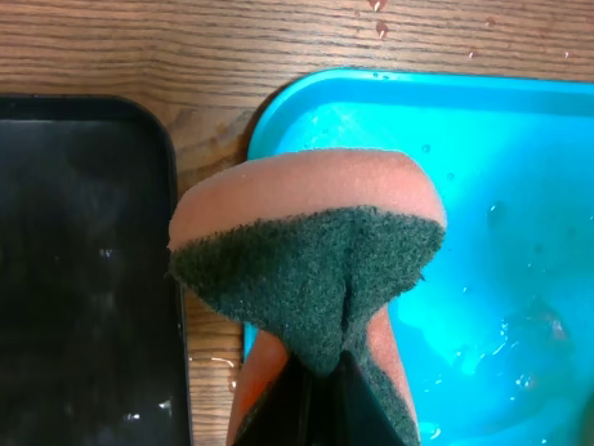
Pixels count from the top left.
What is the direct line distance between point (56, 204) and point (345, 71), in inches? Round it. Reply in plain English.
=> The estimated distance from point (345, 71) to point (56, 204) is 6 inches.
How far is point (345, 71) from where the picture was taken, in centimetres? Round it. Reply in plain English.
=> In camera coordinates, point (345, 71) has a depth of 20 centimetres.
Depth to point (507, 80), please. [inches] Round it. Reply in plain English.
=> Point (507, 80) is at a depth of 8 inches.
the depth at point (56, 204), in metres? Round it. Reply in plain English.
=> Looking through the camera, point (56, 204) is about 0.21 metres away.
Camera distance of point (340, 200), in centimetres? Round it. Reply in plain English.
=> Point (340, 200) appears at a camera distance of 9 centimetres.
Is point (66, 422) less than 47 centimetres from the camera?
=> yes
